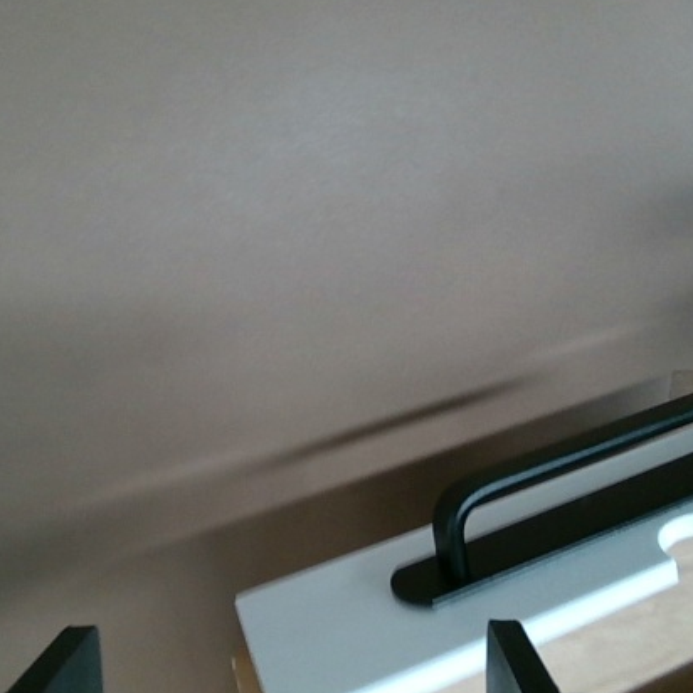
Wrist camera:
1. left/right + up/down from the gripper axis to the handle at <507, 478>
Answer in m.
right by 0.074 / up by 0.021
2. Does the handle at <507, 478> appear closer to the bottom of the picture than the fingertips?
no
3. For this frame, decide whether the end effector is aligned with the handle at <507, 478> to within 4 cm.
no
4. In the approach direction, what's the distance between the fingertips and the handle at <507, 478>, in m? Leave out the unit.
0.083
